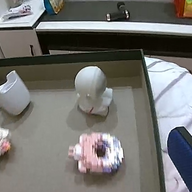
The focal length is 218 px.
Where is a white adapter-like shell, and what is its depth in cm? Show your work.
Pixel: (12, 96)
Endpoints: (2, 84), (27, 107)
Size in the image = √((27 - 2)² + (107 - 84)²) = 34 px
Real size ≈ 5.1 cm
Distance from the camera = focal length · real size / size in the image = 218 · 5.1 / 34 = 32.7 cm
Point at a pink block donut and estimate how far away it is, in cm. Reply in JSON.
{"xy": [97, 153], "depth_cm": 24.1}
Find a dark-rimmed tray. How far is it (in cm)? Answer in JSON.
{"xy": [155, 125], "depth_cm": 22.3}
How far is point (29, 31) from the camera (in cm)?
120.4
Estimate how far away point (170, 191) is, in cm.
20.4
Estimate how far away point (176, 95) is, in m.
0.307
